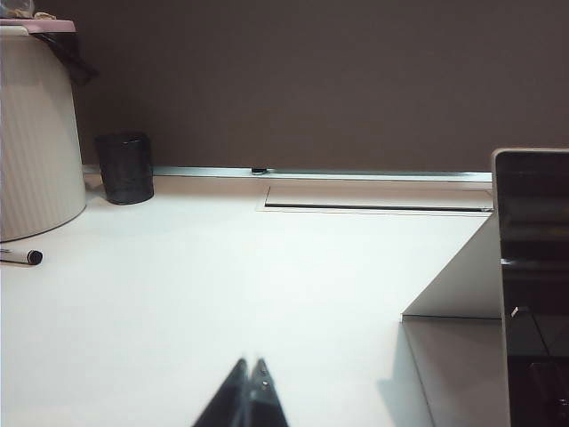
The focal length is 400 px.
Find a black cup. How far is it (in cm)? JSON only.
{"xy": [124, 168], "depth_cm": 62.2}
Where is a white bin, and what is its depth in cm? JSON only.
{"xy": [36, 134], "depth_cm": 50.1}
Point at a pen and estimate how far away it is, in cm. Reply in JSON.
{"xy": [18, 256], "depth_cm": 47.0}
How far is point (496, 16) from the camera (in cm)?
61.0
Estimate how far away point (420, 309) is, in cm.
37.2
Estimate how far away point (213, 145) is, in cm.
73.1
